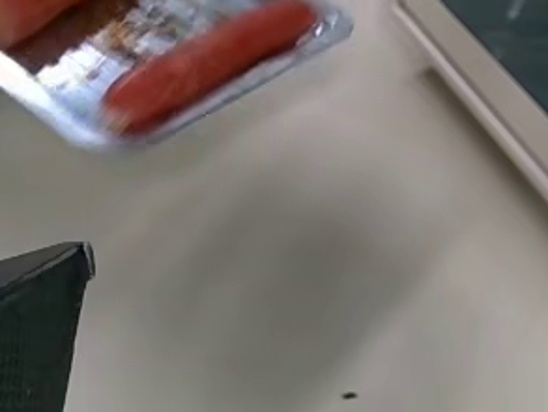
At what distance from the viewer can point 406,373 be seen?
10.86 inches

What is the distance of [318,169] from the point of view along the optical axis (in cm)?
36.2

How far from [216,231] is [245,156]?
0.056 metres

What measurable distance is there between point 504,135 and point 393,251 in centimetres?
7.7

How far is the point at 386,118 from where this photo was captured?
402 millimetres

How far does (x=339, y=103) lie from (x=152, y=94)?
0.173 metres

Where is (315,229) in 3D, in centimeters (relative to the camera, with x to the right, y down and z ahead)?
(1.9, 1.0, 32.8)

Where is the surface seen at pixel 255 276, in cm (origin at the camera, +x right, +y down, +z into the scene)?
(-0.7, 2.8, 30.0)

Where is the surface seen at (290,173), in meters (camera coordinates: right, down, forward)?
(0.009, -0.016, 0.355)

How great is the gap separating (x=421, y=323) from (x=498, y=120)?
0.111 meters

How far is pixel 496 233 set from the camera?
0.349m

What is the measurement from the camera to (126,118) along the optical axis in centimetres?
25.0

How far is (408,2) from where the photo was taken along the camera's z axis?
387 millimetres

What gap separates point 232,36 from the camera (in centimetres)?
27.9

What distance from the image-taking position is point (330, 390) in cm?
26.5

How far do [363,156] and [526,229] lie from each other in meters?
0.088

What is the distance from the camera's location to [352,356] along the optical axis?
277 mm
